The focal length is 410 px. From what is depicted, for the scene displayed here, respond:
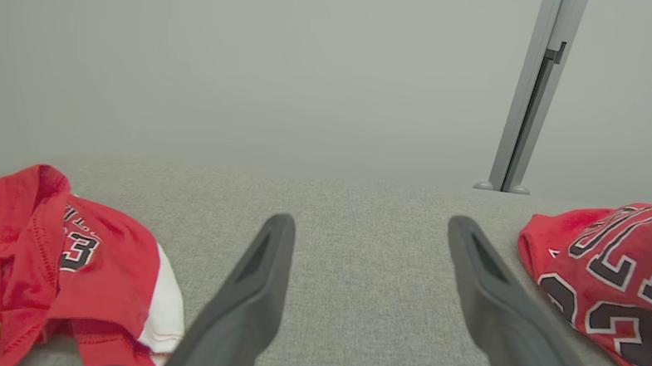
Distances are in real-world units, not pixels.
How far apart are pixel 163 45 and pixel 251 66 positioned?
0.143 meters

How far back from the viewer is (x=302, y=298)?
0.267m

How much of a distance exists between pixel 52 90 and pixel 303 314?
724 millimetres

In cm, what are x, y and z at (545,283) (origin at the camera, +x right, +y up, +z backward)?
(15.5, -7.1, -26.9)

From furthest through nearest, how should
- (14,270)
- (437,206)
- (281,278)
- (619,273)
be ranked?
(437,206) > (14,270) > (619,273) > (281,278)

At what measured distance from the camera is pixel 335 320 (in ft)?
0.823

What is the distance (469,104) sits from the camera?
68.0 centimetres

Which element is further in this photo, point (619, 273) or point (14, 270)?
point (14, 270)

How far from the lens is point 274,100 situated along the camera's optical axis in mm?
722

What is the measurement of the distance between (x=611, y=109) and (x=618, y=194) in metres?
0.176

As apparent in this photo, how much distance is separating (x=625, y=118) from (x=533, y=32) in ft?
0.769

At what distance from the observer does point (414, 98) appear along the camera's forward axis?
68.8 centimetres

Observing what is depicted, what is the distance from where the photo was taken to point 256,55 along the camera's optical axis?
691 mm

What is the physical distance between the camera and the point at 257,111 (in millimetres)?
734

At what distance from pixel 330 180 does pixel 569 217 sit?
23.2 centimetres

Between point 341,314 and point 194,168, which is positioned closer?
point 341,314

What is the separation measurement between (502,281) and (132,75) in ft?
2.538

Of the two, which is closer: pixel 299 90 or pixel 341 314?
pixel 341 314

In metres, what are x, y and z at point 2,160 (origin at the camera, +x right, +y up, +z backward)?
(-0.612, 0.042, -0.849)

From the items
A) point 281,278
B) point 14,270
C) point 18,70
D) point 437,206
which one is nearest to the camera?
point 281,278

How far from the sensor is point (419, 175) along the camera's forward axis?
74.7 centimetres

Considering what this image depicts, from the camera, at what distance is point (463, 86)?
2.194 ft

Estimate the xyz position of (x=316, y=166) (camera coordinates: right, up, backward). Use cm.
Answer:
(-1.6, 3.1, -76.8)
